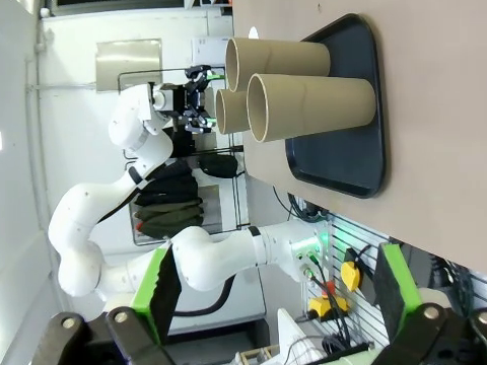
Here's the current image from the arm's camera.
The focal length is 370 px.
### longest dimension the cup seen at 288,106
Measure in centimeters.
17.3 cm

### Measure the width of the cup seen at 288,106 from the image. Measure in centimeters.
7.0 cm

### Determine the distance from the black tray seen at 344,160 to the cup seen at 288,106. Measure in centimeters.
19.1 cm

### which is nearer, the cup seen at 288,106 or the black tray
The cup

